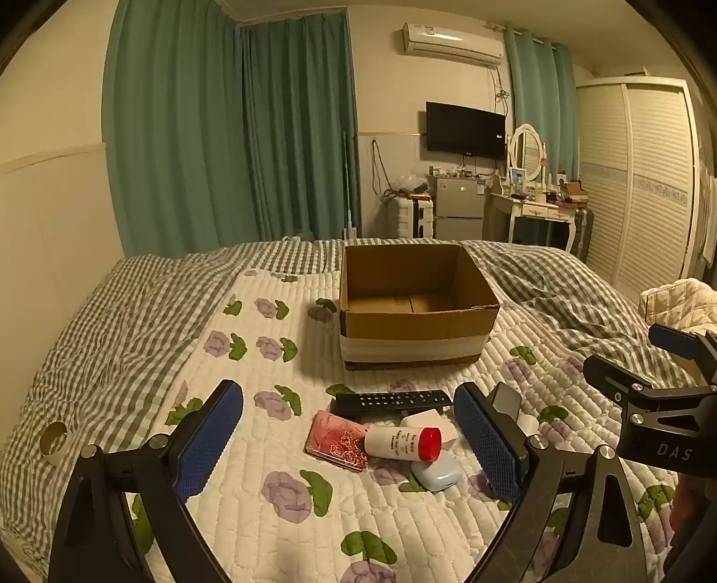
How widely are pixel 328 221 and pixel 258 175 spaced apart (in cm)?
73.7

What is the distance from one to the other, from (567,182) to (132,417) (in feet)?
10.362

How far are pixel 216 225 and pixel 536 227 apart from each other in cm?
264.9

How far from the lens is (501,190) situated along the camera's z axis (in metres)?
1.993

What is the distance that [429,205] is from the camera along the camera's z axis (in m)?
1.872

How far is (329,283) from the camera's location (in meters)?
0.587

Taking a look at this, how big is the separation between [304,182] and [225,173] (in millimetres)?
750

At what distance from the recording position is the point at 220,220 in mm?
1593

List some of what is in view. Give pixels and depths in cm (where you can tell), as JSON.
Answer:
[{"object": "empty cardboard box", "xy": [417, 330], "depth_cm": 35.0}, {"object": "checked duvet", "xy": [109, 323], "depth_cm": 45.6}, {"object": "tape roll", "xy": [54, 443]}, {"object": "light blue case", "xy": [437, 473], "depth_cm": 22.6}, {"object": "pink patterned case", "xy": [337, 441], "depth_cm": 26.6}, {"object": "white floral quilted mat", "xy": [267, 450], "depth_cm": 20.9}]

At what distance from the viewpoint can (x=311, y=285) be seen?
1.886 feet

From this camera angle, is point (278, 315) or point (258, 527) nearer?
point (258, 527)

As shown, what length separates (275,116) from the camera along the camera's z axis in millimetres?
1952

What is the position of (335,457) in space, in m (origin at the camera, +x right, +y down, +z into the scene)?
(-0.022, 0.166, 0.245)

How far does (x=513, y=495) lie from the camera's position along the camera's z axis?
0.183ft

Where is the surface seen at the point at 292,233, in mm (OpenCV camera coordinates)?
(-584, -520, 2390)

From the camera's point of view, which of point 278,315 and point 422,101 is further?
point 422,101

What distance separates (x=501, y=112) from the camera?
1880mm

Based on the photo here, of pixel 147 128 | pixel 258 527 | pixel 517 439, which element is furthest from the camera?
pixel 147 128
